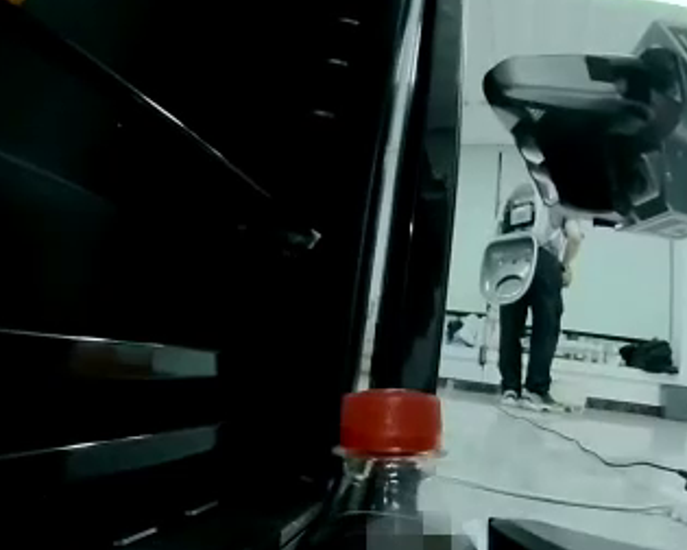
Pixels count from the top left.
Q1. What distance separates the point at column 472, row 356 from the camera?
1: 1.48 metres
2: 2.73 metres
3: 0.43 metres
4: 0.80 metres
A1. 2: 2.73 metres

Q2. What depth does the camera see the point at column 644, row 300 at?
1: 2.39 metres
2: 1.45 metres
3: 3.96 metres
A2. 1: 2.39 metres

Q3. What's the distance to the point at column 661, row 265 from the camera position?
1: 4.75 metres
2: 2.40 metres
A3. 2: 2.40 metres

Q4. what depth is the point at column 653, row 387 at
1: 1.97 metres
2: 3.71 metres
3: 6.96 metres
4: 1.05 metres
A4. 1: 1.97 metres

Q5. Between the point at column 613, row 369 and the point at column 661, row 265, what's the distance?
1: 2.52 metres
2: 1.26 metres
3: 0.63 metres
A5. 2: 1.26 metres

